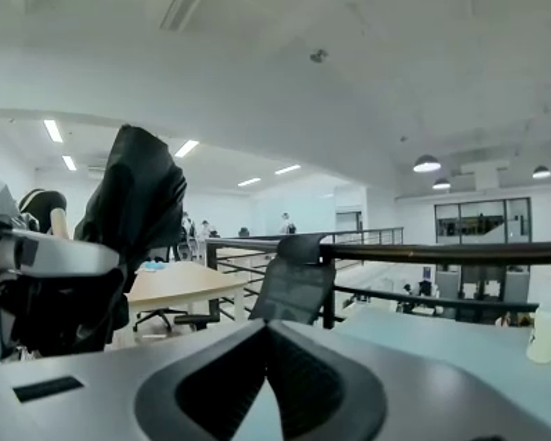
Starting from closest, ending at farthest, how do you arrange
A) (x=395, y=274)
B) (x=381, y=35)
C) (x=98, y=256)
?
(x=98, y=256)
(x=381, y=35)
(x=395, y=274)

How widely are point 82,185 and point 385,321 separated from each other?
24.179 ft

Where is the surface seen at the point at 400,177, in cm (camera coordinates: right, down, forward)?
(405.3, -137.7, 609.3)

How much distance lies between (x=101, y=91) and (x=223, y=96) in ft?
4.373

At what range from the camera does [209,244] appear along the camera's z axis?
2157 mm

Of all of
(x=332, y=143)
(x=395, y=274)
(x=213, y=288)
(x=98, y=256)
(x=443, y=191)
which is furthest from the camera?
(x=395, y=274)

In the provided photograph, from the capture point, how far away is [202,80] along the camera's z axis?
2.051m

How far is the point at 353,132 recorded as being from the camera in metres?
3.995

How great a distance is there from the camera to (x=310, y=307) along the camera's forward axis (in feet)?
2.850

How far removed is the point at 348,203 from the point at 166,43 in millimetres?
5515

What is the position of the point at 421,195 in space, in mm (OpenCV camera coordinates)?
(4718, -792, 5929)

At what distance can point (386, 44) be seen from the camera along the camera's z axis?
214.1 centimetres

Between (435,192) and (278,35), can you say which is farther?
(435,192)

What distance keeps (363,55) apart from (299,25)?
1.044 metres

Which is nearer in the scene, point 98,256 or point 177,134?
point 98,256

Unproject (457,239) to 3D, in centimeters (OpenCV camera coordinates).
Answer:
(572.1, 62.4, 534.7)

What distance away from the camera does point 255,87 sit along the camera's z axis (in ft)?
8.198

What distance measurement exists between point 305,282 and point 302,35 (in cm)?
293.1

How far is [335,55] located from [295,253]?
9.696ft

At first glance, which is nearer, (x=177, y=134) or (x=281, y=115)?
(x=177, y=134)

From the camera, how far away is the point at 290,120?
9.590ft

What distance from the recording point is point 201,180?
20.356 feet

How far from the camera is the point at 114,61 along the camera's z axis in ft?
4.675
